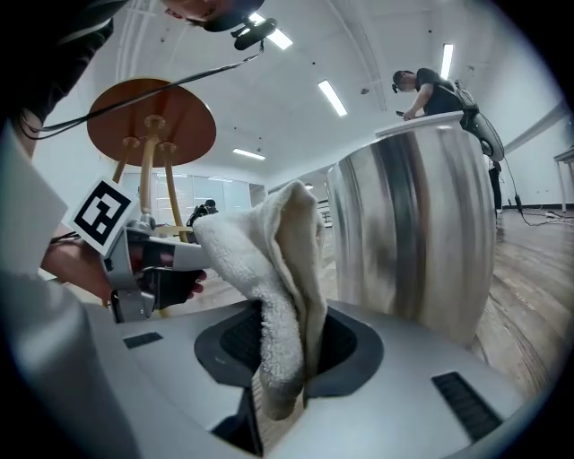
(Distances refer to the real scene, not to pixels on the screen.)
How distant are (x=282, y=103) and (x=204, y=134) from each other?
143.95 inches

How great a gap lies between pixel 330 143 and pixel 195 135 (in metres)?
4.643

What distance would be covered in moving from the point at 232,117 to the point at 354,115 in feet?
11.675

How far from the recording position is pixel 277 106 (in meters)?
2.836

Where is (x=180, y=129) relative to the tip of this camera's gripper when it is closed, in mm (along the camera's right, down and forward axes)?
(-434, -458, 279)

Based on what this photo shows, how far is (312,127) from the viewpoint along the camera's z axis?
3738 millimetres

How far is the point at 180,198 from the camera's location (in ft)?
10.884

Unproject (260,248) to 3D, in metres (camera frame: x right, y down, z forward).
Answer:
(-0.020, 0.013, 0.090)

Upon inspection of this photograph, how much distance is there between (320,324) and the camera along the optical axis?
77mm

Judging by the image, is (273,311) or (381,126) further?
(381,126)

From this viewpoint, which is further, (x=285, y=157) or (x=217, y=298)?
(x=285, y=157)

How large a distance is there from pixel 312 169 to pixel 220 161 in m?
3.309

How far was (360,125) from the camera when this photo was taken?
3319 millimetres

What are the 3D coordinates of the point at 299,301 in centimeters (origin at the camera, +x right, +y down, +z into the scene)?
(0.6, 4.6, 8.0)

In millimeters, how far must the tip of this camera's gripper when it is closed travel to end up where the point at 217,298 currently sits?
487

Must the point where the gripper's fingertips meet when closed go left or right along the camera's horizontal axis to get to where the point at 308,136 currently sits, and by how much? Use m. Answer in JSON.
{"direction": "right", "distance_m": 0.676}

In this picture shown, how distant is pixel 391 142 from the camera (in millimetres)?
78

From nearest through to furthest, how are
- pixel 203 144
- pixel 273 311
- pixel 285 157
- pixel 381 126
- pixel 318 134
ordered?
pixel 273 311 → pixel 203 144 → pixel 381 126 → pixel 318 134 → pixel 285 157

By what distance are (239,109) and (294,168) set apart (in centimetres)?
274.4

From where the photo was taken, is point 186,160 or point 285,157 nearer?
point 186,160

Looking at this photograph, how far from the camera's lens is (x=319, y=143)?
4.150 m

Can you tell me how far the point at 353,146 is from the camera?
357.9 centimetres

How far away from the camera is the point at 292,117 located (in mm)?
3325

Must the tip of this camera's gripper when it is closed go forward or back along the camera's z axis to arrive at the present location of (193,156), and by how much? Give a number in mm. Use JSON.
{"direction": "forward", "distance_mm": 491}

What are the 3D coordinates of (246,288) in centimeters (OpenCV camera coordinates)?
(-2.7, 3.7, 7.8)

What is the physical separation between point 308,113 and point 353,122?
1.494 m

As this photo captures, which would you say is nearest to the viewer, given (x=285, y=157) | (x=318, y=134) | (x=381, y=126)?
(x=381, y=126)
